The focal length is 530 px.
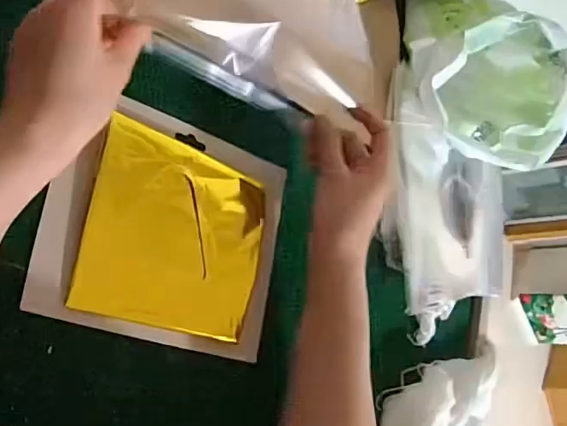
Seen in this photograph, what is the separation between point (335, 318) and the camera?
1.240ft

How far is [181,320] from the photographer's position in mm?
354

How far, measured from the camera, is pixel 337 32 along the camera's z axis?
517mm

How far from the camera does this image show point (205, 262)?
37.3cm

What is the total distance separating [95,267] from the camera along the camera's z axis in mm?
319

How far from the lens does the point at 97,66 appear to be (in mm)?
254

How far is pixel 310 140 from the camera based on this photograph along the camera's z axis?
1.377 ft
